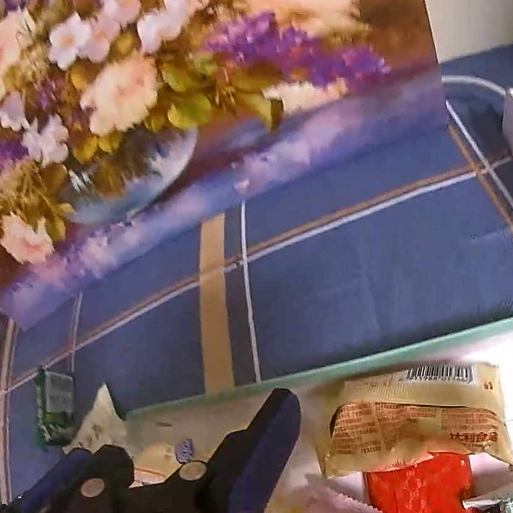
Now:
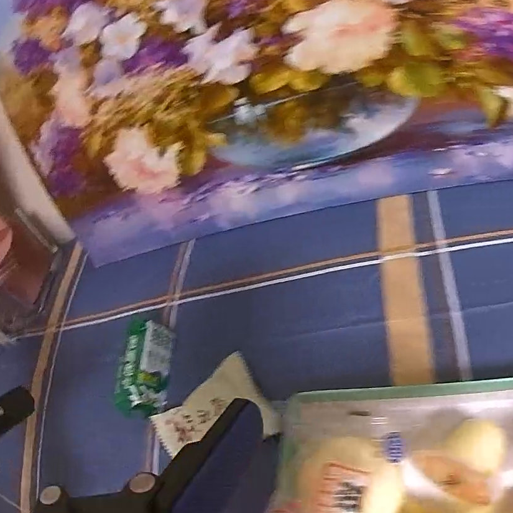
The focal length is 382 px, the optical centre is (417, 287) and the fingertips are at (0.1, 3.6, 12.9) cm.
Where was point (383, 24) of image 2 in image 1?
[146, 74]
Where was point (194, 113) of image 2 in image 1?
[45, 192]
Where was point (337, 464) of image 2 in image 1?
[148, 470]
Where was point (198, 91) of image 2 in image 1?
[41, 174]
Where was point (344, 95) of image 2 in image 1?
[140, 144]
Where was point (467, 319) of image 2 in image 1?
[260, 323]
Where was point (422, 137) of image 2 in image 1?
[216, 158]
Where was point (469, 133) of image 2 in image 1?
[254, 142]
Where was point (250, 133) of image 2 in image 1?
[87, 196]
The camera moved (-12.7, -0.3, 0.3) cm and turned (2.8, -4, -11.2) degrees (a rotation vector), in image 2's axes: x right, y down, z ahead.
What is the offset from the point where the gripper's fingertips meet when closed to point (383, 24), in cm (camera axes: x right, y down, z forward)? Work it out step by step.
Same point in image 1: (146, 74)
Lens distortion: too large to triangulate
Estimated depth ≈ 21.2 cm
Right of the camera ≈ -2.3 cm
Down from the camera ≈ -17.7 cm
From the fingertips = (right, down, depth) - fingertips = (-2.3, -17.7, 21.2) - (0.1, 3.6, 12.9) = (-2.4, -21.3, 8.3) cm
Would closing now pinch that exact spot? no
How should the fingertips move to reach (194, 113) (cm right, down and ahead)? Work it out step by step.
Same point in image 1: (45, 192)
Lens distortion: too large to triangulate
Estimated depth ≈ 23.8 cm
Right of the camera ≈ -17.3 cm
Down from the camera ≈ -13.6 cm
From the fingertips = (right, down, depth) - fingertips = (-17.3, -13.6, 23.8) - (0.1, 3.6, 12.9) = (-17.4, -17.2, 10.9) cm
Would closing now pinch that exact spot? no
